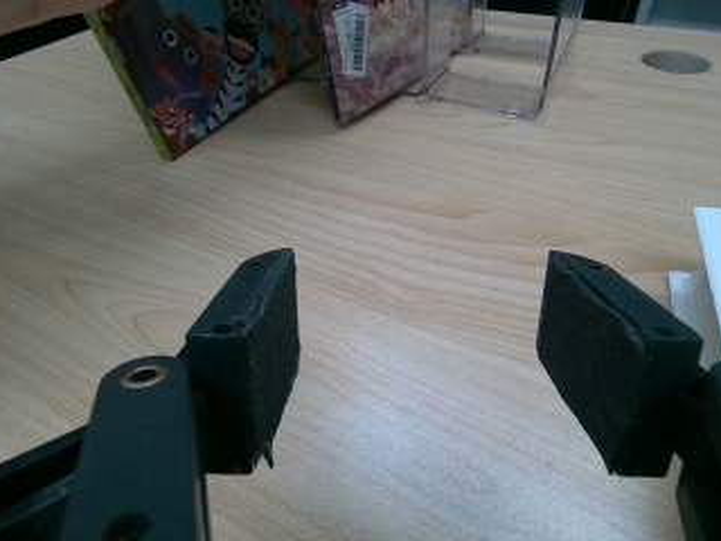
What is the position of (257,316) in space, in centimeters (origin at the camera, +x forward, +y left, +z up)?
(7.6, 1.6, -0.7)

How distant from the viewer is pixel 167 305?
0.697 feet

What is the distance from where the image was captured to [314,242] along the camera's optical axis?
0.236 metres

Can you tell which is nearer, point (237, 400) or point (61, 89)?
point (237, 400)

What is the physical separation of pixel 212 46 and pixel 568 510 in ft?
1.030

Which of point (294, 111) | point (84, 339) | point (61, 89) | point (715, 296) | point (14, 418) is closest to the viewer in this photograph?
point (715, 296)

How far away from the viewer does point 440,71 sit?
1.141 ft

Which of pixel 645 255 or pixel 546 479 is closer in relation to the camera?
pixel 546 479

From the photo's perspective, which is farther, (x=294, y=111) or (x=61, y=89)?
(x=61, y=89)

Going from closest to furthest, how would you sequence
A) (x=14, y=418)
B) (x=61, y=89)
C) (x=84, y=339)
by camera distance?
1. (x=14, y=418)
2. (x=84, y=339)
3. (x=61, y=89)

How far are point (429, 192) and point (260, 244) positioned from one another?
9.2 cm

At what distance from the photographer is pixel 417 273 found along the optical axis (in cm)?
21.5

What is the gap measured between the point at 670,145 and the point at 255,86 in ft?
0.890

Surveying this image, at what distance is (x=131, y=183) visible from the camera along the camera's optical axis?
286mm

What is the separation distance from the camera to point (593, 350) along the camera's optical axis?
8.2 centimetres

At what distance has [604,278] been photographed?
88 millimetres

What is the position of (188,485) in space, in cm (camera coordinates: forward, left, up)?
(5.0, 1.7, -2.2)

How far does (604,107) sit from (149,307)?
30.1 cm

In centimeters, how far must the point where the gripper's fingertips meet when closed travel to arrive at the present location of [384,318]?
8.7

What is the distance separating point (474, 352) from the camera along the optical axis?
0.597ft

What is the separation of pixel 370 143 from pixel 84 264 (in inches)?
6.71

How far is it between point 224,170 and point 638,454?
0.264 metres

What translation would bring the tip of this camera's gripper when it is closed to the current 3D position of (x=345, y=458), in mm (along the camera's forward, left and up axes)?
(44, 18, -53)

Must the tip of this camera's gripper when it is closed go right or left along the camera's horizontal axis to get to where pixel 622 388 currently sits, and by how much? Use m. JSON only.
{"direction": "right", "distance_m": 0.027}

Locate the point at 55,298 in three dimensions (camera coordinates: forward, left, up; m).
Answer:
(0.220, 0.135, -0.012)

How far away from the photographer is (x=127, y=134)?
0.333 m

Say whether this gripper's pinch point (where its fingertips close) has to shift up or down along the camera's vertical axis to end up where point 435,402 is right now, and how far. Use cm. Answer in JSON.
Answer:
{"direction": "down", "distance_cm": 3.9}
